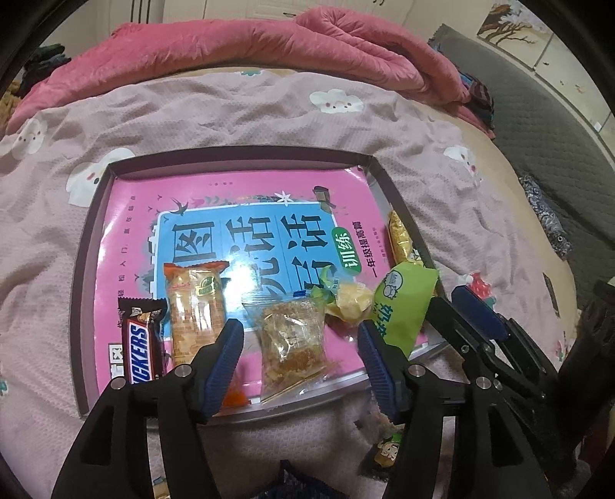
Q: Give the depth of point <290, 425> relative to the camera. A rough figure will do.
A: The depth is 14 centimetres.
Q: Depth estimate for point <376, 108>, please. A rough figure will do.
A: About 35 centimetres from the camera.
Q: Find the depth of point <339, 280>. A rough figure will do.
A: Looks like 20 centimetres.
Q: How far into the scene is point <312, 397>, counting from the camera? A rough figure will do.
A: The camera is 13 centimetres from point <312, 397>.
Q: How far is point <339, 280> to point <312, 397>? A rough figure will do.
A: Approximately 10 centimetres.
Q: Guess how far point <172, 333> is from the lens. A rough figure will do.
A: Roughly 13 centimetres.
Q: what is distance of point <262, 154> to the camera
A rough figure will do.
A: 23 centimetres or so.
